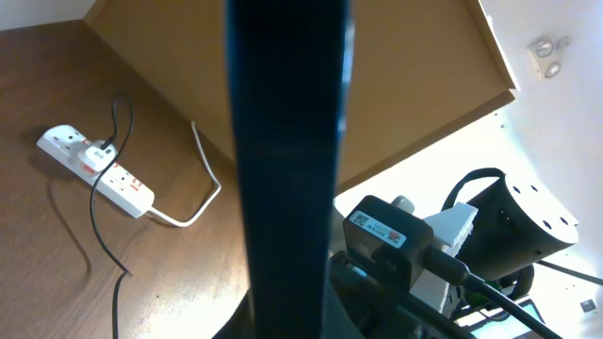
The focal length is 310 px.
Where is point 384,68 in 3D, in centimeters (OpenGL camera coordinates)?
(22.0, 27.2, -81.2)

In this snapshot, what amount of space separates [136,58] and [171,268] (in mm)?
589

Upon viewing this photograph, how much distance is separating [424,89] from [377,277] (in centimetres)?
77.2

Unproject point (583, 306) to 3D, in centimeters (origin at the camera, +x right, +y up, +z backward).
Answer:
(261.3, -126.5, -281.7)

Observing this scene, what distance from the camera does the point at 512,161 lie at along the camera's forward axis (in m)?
2.646

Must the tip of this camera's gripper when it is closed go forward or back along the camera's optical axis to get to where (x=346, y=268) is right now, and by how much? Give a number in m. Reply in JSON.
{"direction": "forward", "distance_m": 0.104}

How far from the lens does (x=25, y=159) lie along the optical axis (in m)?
0.473

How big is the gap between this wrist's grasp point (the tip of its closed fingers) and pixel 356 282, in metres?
0.108

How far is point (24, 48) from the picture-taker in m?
0.586

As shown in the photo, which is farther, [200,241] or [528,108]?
[528,108]

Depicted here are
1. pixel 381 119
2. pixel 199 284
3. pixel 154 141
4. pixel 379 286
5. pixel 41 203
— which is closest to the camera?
pixel 379 286

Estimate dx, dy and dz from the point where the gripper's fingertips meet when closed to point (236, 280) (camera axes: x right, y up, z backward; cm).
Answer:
(-15.1, -21.8, -60.5)

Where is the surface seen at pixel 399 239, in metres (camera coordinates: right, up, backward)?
(0.048, -0.034, -0.150)

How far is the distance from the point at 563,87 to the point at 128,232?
3.043 metres

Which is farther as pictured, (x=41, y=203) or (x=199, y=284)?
(x=199, y=284)

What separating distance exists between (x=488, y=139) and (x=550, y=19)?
951 mm

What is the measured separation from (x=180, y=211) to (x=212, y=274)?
0.156 metres

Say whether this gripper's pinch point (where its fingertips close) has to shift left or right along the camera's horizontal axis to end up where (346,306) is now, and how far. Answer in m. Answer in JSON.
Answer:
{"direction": "right", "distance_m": 0.027}

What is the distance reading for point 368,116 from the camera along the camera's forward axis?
2.920ft

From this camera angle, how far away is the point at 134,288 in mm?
495

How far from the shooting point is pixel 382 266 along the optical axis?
17.2cm

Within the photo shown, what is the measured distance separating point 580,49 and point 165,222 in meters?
3.010

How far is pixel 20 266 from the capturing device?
1.291 ft

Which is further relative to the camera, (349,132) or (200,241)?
(349,132)

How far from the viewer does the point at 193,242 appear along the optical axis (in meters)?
0.658

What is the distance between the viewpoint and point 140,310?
484 millimetres

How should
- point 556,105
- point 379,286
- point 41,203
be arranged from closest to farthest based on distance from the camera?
point 379,286
point 41,203
point 556,105
